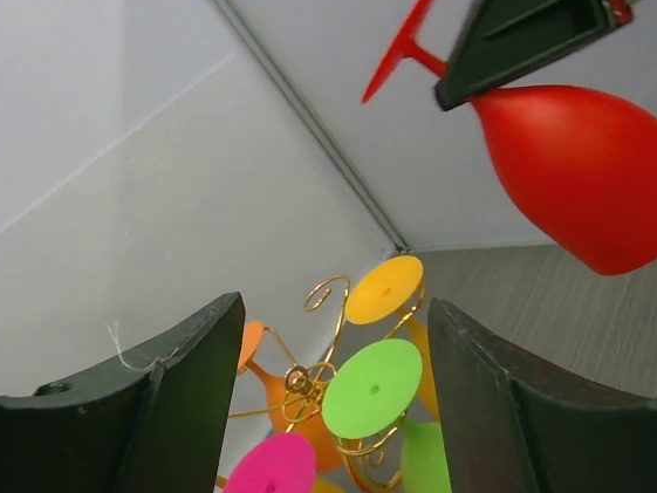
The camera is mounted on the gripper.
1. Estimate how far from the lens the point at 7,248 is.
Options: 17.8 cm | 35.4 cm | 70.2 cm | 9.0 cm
70.2 cm
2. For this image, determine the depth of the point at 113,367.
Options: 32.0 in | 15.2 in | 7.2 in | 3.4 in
3.4 in
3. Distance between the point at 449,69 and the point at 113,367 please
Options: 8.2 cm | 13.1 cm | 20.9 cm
20.9 cm
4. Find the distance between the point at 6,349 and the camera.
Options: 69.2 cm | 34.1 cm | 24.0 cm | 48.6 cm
69.2 cm
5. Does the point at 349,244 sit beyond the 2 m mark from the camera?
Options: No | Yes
No
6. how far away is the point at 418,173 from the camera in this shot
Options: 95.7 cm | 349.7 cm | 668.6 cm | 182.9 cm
95.7 cm
